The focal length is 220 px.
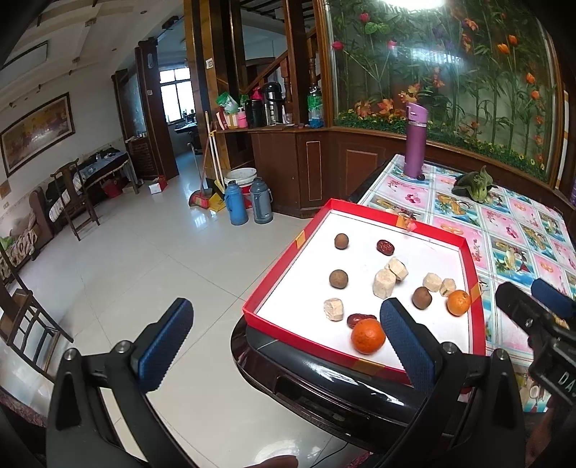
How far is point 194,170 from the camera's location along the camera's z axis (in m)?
3.179

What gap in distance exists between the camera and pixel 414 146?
503mm

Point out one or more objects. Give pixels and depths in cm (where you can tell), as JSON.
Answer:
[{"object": "red tray", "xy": [288, 268], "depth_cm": 27.8}, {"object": "green leafy vegetable", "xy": [474, 184]}, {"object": "purple flask", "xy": [415, 141], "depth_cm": 49.3}]

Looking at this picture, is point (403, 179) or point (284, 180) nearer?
point (403, 179)

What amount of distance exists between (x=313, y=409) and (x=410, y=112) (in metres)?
0.654

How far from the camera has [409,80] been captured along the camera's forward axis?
0.941m

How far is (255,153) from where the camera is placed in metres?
1.652

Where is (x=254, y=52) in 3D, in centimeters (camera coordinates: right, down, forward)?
(-69.3, -414.1, 363.4)

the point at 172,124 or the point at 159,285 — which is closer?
the point at 159,285

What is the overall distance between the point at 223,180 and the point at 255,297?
1936 millimetres

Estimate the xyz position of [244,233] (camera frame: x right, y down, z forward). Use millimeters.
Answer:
(-311, -28, 1659)

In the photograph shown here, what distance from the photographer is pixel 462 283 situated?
23.5 cm

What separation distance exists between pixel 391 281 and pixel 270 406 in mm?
804

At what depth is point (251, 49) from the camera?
3.595 m

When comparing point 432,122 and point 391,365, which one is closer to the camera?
point 391,365

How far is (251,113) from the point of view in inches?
57.31

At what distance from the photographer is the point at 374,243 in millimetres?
314

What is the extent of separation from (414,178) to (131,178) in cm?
359.2
